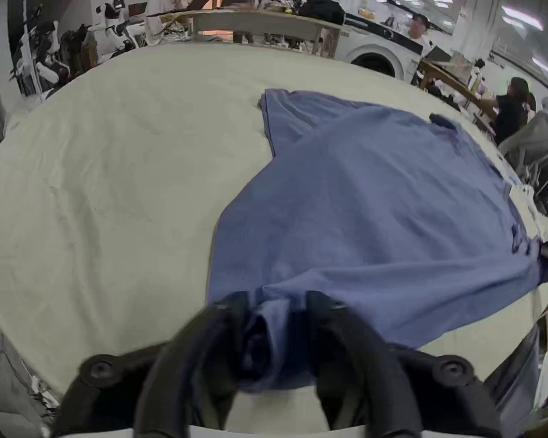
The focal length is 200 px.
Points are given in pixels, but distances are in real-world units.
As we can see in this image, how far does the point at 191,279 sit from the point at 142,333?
0.052m

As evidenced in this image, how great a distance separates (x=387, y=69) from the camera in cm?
94.6

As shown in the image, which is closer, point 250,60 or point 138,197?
point 138,197

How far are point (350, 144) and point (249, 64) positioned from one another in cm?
36.5

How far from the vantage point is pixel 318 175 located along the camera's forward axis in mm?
189

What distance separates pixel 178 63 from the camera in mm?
372

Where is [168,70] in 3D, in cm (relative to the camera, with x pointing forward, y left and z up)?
(33.3, 24.1, 33.2)

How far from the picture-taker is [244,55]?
477mm

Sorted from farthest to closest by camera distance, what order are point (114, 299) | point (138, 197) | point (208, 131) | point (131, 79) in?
point (131, 79) → point (208, 131) → point (138, 197) → point (114, 299)

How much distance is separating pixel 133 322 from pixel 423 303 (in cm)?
21.3

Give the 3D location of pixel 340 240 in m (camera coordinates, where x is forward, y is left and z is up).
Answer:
(0.153, -0.052, -0.018)

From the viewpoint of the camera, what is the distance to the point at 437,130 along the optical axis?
0.337 metres

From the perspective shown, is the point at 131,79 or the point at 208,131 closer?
the point at 208,131

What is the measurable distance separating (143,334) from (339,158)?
238 mm

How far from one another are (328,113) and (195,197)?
227 millimetres

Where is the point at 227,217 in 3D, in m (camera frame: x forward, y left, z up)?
(0.152, 0.036, 0.001)

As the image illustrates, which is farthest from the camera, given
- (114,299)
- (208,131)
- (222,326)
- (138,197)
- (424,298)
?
(208,131)

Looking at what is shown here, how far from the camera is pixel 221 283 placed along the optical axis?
126 mm

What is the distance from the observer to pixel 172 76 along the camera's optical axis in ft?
1.020

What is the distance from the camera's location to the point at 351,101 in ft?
1.011

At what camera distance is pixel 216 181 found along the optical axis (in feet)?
0.567

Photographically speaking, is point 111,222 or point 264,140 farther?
point 264,140

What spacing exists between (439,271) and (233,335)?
0.181m
